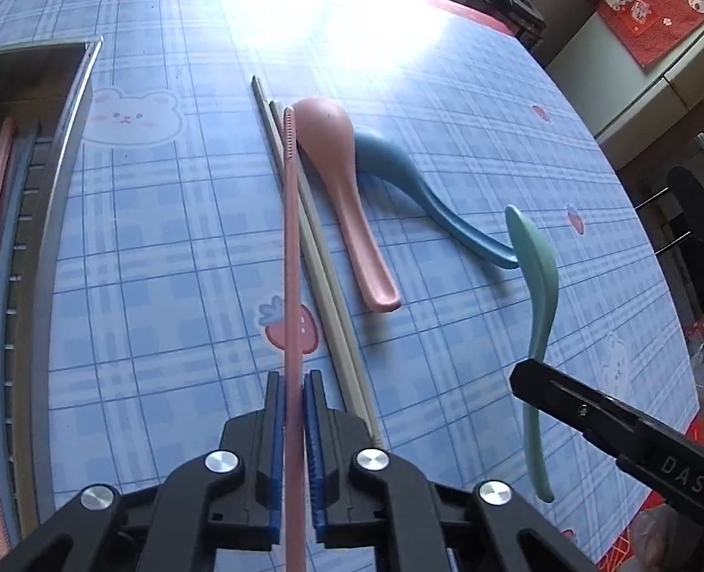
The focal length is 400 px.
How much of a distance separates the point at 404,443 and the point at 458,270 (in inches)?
4.24

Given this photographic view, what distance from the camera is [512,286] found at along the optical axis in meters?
0.25

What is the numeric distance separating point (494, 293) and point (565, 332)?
7.6 cm

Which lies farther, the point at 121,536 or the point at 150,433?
the point at 150,433

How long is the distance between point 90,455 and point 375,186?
0.20 metres

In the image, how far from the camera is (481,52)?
40.8cm

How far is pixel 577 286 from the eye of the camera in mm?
289

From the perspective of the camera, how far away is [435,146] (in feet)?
0.91

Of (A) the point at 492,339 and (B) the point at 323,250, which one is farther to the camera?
(A) the point at 492,339

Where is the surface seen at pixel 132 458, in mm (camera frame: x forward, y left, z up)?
(127, 83, -68)

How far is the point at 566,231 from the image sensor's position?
0.31 meters

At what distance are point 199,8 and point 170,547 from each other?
347 mm

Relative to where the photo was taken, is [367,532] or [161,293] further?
[161,293]

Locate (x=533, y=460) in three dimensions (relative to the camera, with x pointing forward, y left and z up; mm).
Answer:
(174, -96, -87)

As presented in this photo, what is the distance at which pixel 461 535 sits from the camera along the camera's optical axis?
0.07m

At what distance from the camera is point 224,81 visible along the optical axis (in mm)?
222

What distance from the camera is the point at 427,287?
0.22m

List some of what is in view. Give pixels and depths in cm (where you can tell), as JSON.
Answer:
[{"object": "red box", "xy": [657, 4]}, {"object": "blue spoon", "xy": [419, 184], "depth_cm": 23.2}, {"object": "pink spoon", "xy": [342, 177], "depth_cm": 21.0}, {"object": "pink chopstick", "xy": [291, 262], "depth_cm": 14.4}]
